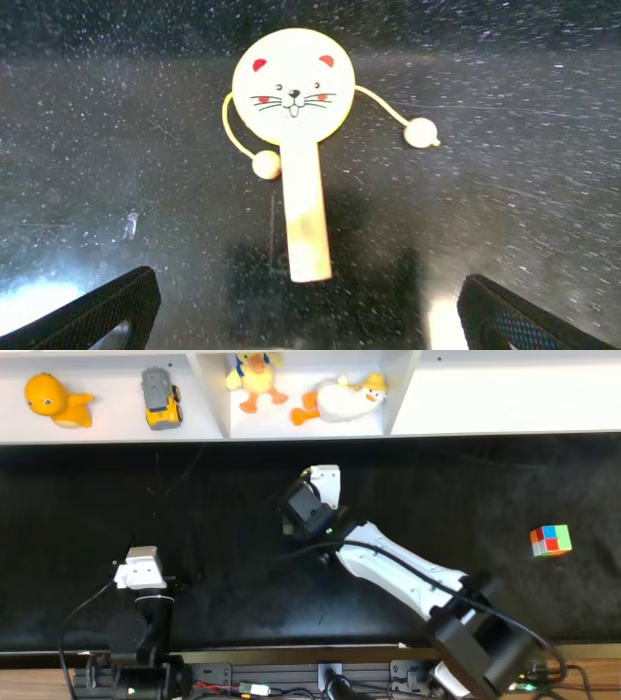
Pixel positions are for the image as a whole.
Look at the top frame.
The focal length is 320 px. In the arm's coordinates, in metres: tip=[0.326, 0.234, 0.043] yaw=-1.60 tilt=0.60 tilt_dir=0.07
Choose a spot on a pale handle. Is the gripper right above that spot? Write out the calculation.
Pale handle: at (302, 146)
Going straight down, the gripper lands at: (314, 277)
Gap right in the picture ≈ -0.006 m
Gap up in the picture ≈ 0.049 m
Picture right, in the arm's axes = (cos(yaw), sin(yaw)) = (cos(-1.60), sin(-1.60)) = (-0.029, -1.000)
Picture up, in the arm's axes = (-sin(yaw), cos(yaw)) = (1.000, -0.029)
Move = gap right · picture right + gap up · picture up = -0.006 · (-0.029, -1.000) + 0.049 · (1.000, -0.029) = (0.049, 0.005) m
Goal = tip + move = (0.326, 0.234) + (0.049, 0.005) = (0.375, 0.239) m
Distance to move = √(0.049² + 0.005²) = 0.049 m
Lined up (within 0.02 m)? 0.049 ≥ 0.02, so no
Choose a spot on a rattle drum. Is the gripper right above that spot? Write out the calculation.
Rattle drum: at (294, 98)
Going straight down, the gripper lands at: (314, 277)
Gap right in the picture ≈ -0.010 m
Gap up in the picture ≈ 0.069 m
Picture right, in the arm's axes = (cos(yaw), sin(yaw)) = (cos(-1.60), sin(-1.60)) = (-0.029, -1.000)
Picture up, in the arm's axes = (-sin(yaw), cos(yaw)) = (1.000, -0.029)
Move = gap right · picture right + gap up · picture up = -0.010 · (-0.029, -1.000) + 0.069 · (1.000, -0.029) = (0.069, 0.008) m
Goal = tip + move = (0.326, 0.234) + (0.069, 0.008) = (0.395, 0.242) m
Distance to move = √(0.069² + 0.008²) = 0.069 m
Lined up (within 0.02 m)? 0.069 ≥ 0.02, so no
